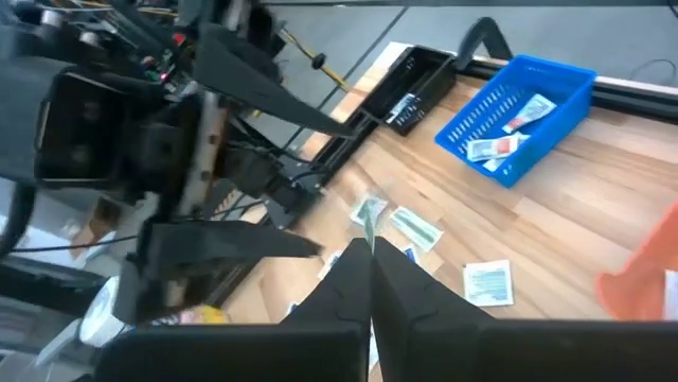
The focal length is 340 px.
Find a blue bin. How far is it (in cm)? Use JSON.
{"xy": [531, 75], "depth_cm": 43.5}
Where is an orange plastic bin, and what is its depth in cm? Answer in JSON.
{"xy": [631, 288], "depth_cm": 26.7}
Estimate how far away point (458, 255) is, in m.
0.41
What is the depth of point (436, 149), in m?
0.53
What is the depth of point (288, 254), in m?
0.16
